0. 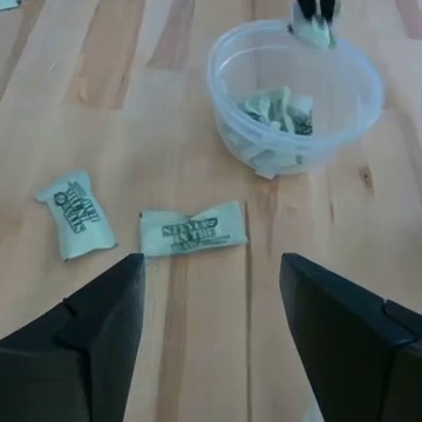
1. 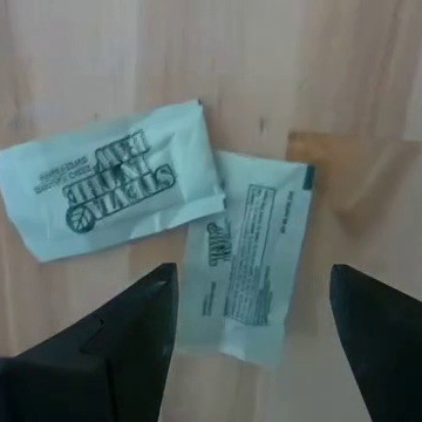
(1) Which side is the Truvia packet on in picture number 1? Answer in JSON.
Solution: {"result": "left"}
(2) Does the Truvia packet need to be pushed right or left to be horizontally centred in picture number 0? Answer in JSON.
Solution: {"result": "right"}
